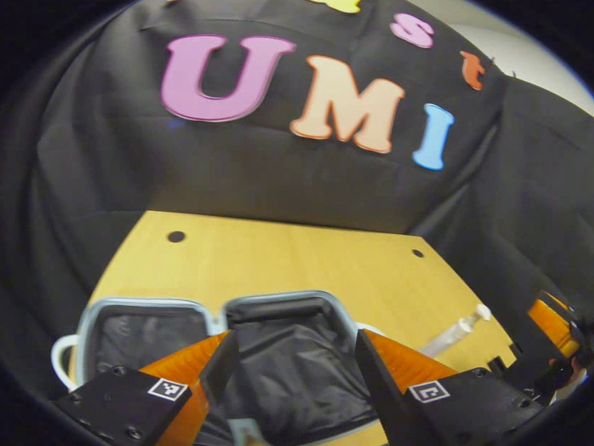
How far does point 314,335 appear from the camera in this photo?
0.37 metres

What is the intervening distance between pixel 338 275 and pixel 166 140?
2.014 feet

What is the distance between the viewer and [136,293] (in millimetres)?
351

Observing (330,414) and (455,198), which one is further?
(455,198)

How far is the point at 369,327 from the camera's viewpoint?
425 mm

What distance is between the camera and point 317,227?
79.6 centimetres

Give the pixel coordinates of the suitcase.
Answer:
(244, 358)

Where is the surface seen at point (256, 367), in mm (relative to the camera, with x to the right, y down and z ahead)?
(-65, 257, 290)

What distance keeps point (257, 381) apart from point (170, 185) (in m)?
0.60

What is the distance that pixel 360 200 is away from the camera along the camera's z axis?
75.0 cm

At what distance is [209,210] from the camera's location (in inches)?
26.59

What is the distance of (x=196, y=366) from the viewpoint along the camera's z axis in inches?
3.25

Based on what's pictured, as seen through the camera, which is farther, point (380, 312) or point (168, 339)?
point (380, 312)

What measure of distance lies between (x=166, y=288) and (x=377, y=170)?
0.69 m

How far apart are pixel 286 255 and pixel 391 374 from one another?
532mm

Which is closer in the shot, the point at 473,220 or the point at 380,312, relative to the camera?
the point at 380,312

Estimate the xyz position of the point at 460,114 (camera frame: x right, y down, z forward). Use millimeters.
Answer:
(608, -488, 605)

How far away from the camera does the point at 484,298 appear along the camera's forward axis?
717mm
